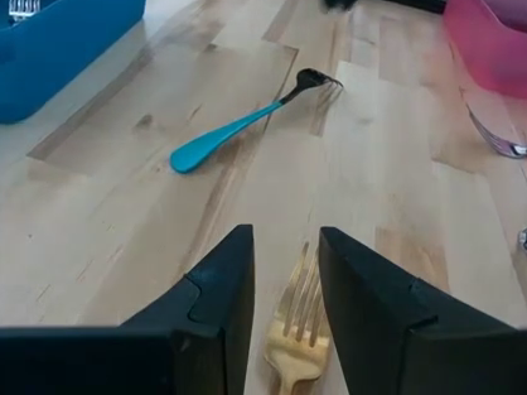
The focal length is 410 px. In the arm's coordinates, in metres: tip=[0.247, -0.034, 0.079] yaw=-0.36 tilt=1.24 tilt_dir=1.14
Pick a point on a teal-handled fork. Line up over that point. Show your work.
Teal-handled fork: pixel (236, 131)
Spot straight below the gripper: (231, 390)
Gap right in the image ≈ -0.005 m
Gap up in the image ≈ 0.172 m
Image right, in the arm's axes = (cos(yaw), sin(yaw)) = (cos(-0.36), sin(-0.36)) = (0.936, -0.352)
Image up, in the arm's axes = (-sin(yaw), cos(yaw)) = (0.352, 0.936)
Move = gap right × image right + gap up × image up = -0.005 × (0.936, -0.352) + 0.172 × (0.352, 0.936) = (0.056, 0.163) m
Target = tip + move = (0.247, -0.034) + (0.056, 0.163) = (0.303, 0.129) m
Distance to move = √(0.056² + 0.163²) = 0.172 m
Lined up already (within 0.02 m)? 0.172 ≥ 0.02, so no
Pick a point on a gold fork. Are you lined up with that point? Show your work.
Gold fork: pixel (294, 318)
Spot straight below the gripper: (231, 390)
Gap right in the image ≈ 0.029 m
Gap up in the image ≈ 0.036 m
Image right, in the arm's axes = (cos(yaw), sin(yaw)) = (cos(-0.36), sin(-0.36)) = (0.936, -0.352)
Image up, in the arm's axes = (-sin(yaw), cos(yaw)) = (0.352, 0.936)
Move = gap right × image right + gap up × image up = 0.029 × (0.936, -0.352) + 0.036 × (0.352, 0.936) = (0.040, 0.023) m
Target = tip + move = (0.247, -0.034) + (0.040, 0.023) = (0.287, -0.011) m
Distance to move = √(0.040² + 0.023²) = 0.046 m
Lined up (within 0.02 m)? 0.046 ≥ 0.02, so no
